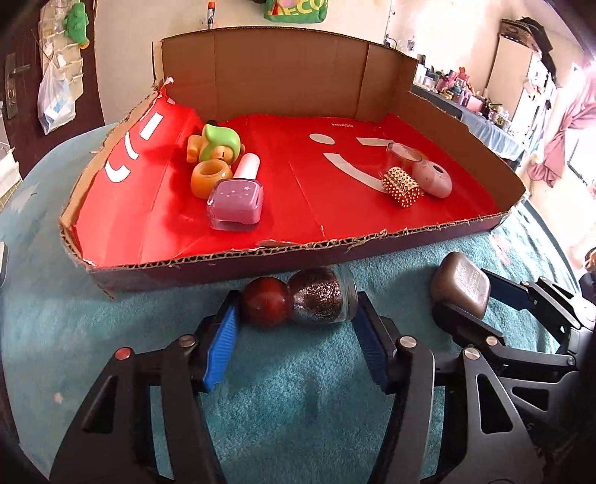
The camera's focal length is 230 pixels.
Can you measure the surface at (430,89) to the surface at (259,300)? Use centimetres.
Approximately 160 cm.
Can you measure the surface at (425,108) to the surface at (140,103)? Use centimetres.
Approximately 35 cm.
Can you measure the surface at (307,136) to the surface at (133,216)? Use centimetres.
Approximately 21 cm.
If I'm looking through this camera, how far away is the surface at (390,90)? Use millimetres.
The camera is 294 mm from the surface at (390,90).
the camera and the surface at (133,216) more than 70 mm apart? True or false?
True.
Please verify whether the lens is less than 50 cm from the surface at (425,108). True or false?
True.
